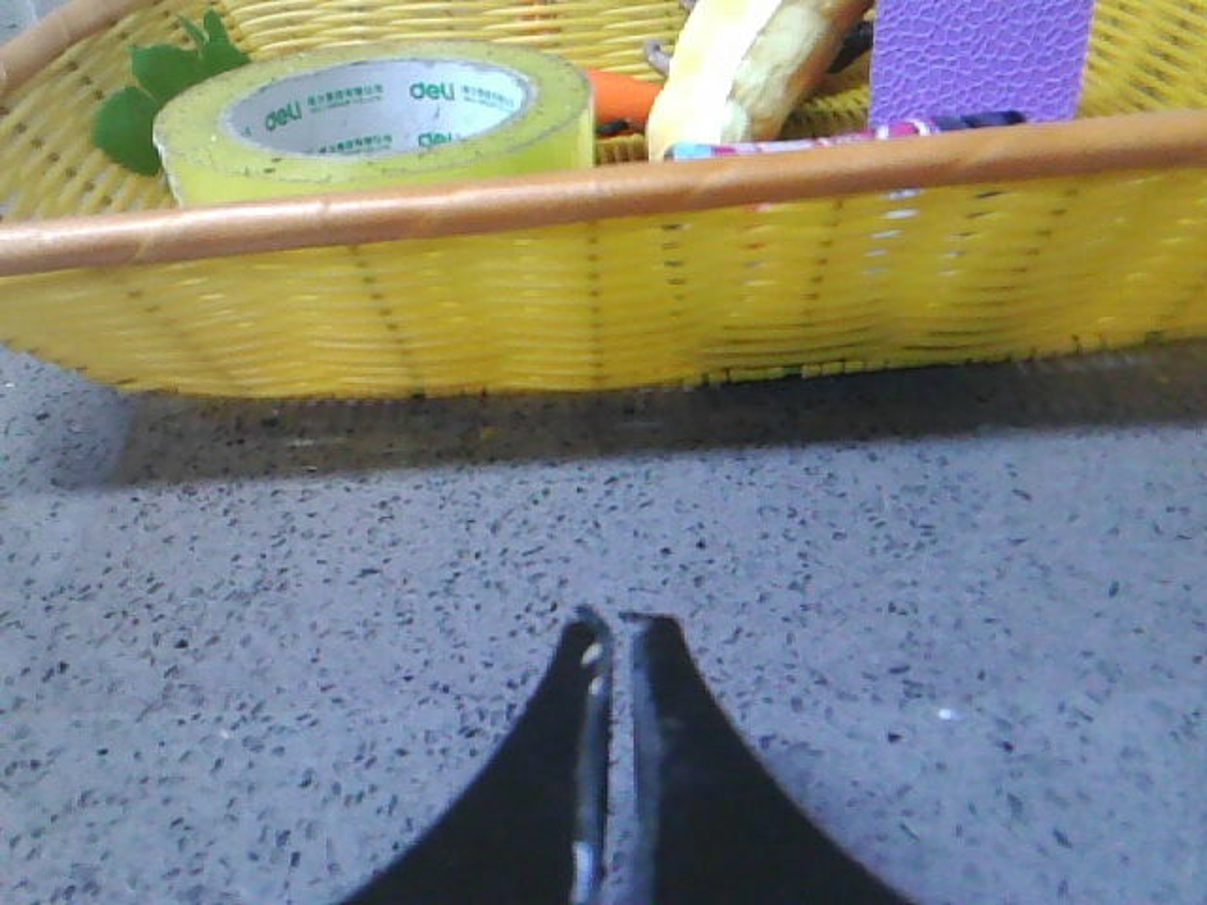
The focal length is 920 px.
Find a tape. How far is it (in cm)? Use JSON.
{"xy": [380, 117], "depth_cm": 28.4}
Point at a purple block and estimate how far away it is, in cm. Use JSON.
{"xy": [981, 57], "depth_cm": 27.6}
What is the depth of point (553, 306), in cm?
19.1
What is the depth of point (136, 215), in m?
0.165
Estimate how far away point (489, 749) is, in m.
0.156
